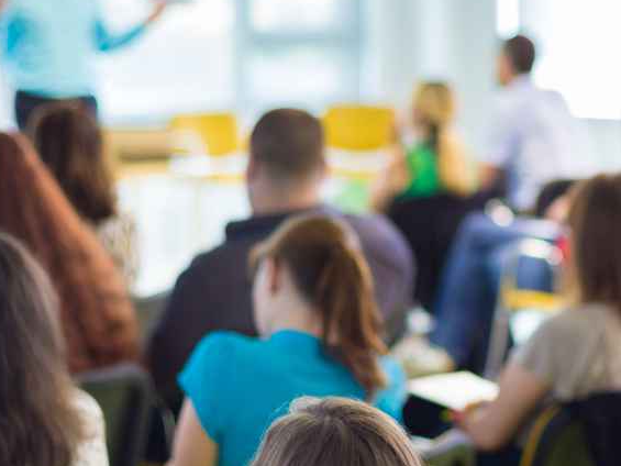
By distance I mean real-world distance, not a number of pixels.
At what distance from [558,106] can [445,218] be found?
1009mm

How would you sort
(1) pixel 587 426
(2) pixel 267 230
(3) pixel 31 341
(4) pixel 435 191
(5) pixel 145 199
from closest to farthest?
(3) pixel 31 341 → (1) pixel 587 426 → (2) pixel 267 230 → (4) pixel 435 191 → (5) pixel 145 199

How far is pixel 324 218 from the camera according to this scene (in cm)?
293

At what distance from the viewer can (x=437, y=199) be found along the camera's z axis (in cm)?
654

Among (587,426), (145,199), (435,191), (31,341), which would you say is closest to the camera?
(31,341)

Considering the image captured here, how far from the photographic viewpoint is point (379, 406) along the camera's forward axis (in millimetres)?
3032

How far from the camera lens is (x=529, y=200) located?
721 cm

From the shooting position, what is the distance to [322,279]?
9.42 feet

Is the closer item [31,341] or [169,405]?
[31,341]

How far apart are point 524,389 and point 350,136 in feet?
21.8

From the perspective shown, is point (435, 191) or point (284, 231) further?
point (435, 191)

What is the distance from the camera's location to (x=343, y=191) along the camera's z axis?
9116mm

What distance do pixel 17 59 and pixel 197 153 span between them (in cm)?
214

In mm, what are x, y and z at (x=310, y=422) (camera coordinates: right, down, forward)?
(0, 198, 1719)

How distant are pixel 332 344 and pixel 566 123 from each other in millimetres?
4575

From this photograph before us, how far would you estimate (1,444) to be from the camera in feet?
8.18

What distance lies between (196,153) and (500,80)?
8.77ft

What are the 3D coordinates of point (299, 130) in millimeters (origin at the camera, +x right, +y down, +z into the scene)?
(-29, -269, 4308)

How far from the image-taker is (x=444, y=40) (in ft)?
36.5

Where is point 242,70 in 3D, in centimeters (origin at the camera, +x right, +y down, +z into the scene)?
(-44, -105, 1063)

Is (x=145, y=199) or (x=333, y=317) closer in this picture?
(x=333, y=317)

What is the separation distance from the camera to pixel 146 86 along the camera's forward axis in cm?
1018

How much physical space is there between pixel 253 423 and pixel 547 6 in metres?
8.76
